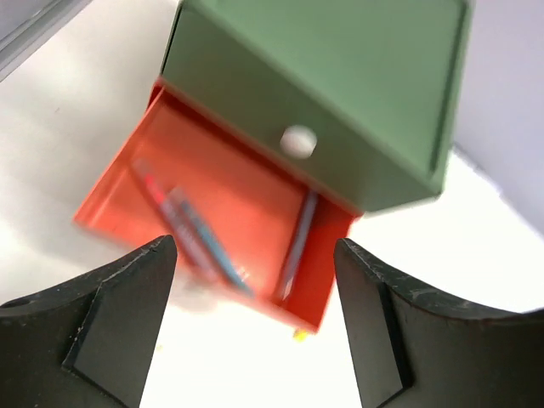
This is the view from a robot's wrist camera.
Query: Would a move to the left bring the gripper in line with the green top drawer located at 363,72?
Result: no
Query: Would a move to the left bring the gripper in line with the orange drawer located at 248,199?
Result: yes
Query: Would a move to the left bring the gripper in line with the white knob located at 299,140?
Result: no
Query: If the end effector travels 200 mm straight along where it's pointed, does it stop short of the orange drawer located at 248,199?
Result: no
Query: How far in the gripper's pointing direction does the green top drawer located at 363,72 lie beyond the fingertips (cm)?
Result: around 10.7 cm
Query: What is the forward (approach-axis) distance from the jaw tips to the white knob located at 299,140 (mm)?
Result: around 79 mm
